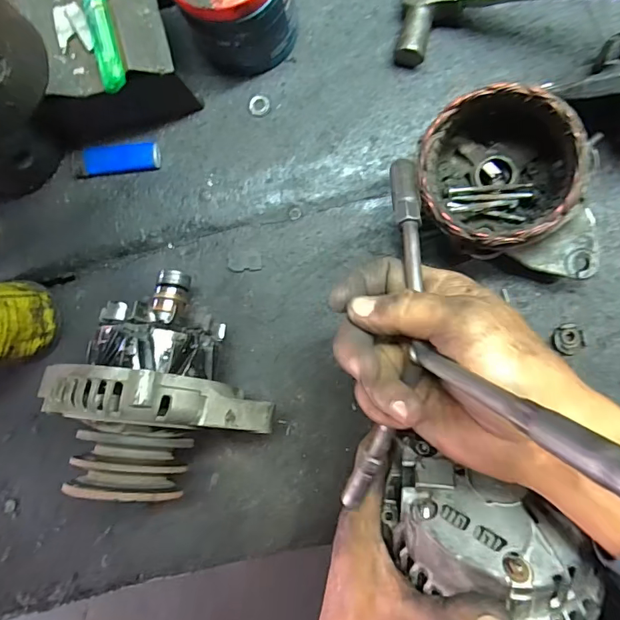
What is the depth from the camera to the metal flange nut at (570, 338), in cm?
37.7
